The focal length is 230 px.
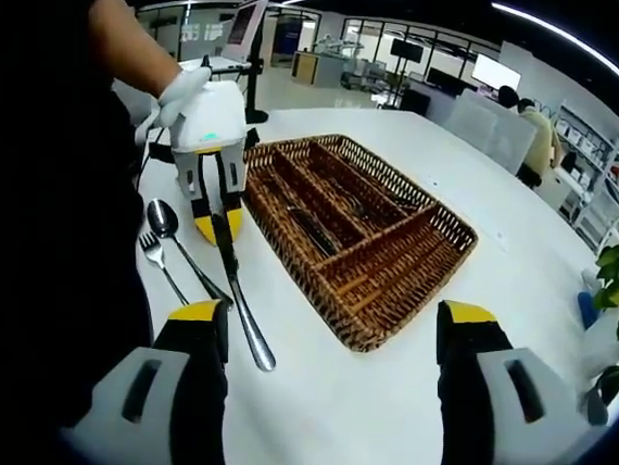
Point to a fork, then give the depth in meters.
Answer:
(156, 261), 0.241 meters

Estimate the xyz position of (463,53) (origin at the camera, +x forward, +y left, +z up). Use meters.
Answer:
(2.919, -3.232, 3.727)

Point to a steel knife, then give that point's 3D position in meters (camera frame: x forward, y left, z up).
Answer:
(241, 303), at (0.235, 0.074, -0.078)

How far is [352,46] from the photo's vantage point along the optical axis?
3.957 m

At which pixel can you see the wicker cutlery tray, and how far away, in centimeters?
(349,231), 28.8 centimeters

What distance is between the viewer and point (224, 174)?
0.811ft

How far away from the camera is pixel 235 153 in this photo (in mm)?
239

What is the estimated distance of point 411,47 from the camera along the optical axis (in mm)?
2615

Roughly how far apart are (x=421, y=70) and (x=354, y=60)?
161.2 centimetres

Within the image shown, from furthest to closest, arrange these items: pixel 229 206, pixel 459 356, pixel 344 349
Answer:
1. pixel 229 206
2. pixel 344 349
3. pixel 459 356

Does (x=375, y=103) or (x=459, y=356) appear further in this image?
(x=375, y=103)

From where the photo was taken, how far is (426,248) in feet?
1.050

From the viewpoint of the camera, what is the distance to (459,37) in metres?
2.733

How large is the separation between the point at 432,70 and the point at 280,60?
3830mm

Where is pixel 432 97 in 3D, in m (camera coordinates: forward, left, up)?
(3.088, -2.143, 2.333)

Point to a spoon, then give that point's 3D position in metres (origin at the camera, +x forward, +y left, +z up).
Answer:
(175, 239), at (0.277, 0.184, -0.014)

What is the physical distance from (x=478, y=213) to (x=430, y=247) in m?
0.225

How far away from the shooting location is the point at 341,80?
14.754ft

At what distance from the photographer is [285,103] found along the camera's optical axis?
313.0 cm

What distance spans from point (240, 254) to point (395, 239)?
21.3 centimetres

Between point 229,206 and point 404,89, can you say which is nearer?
point 229,206
